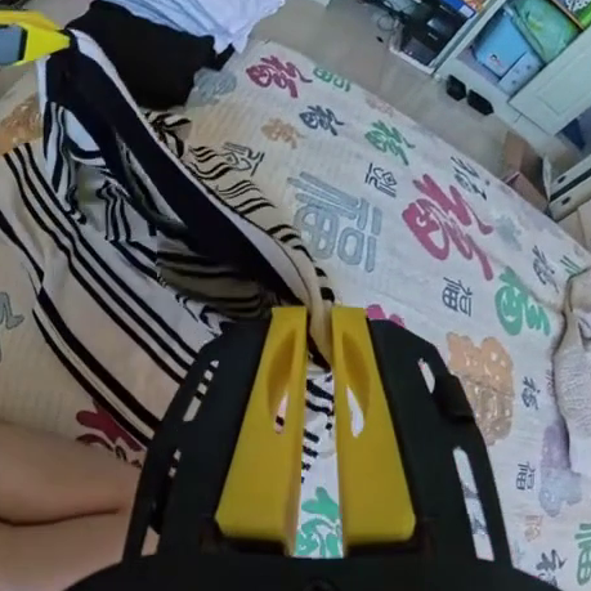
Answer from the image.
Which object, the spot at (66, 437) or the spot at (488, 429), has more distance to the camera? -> The spot at (488, 429).
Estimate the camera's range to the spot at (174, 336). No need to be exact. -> 14 inches.
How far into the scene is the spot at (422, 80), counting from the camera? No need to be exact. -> 63 inches.
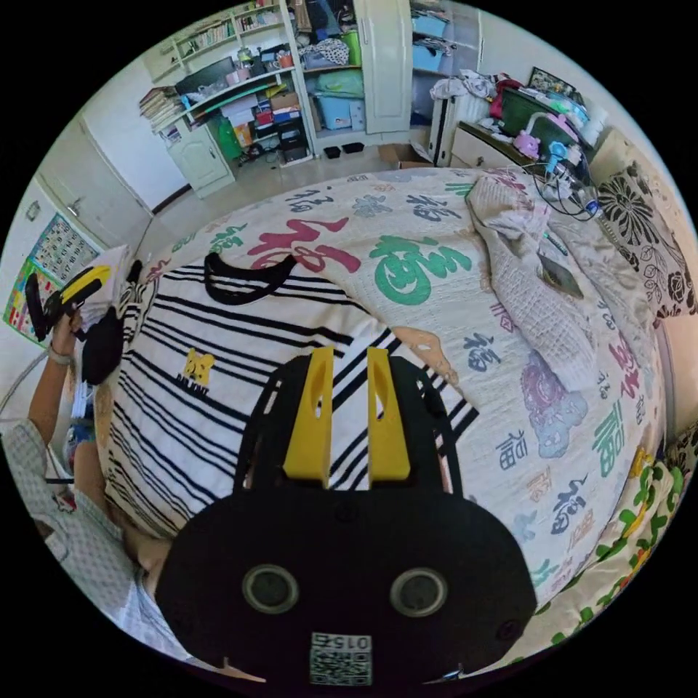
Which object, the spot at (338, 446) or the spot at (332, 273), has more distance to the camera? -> The spot at (332, 273).
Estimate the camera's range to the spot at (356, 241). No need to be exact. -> 12 inches.
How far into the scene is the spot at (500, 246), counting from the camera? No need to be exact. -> 9 inches.
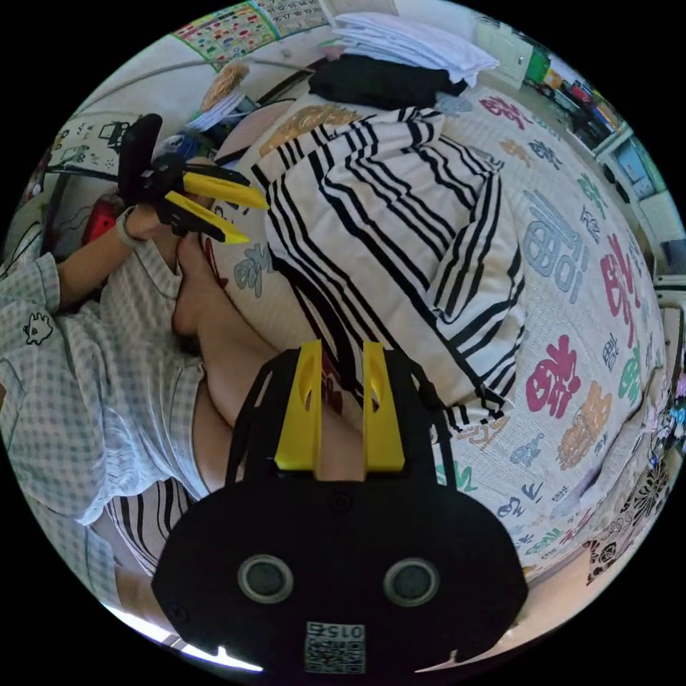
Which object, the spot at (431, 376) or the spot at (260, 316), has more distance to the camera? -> The spot at (260, 316).
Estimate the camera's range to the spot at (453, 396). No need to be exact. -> 8 inches.
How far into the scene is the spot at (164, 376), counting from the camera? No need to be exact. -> 8 inches.
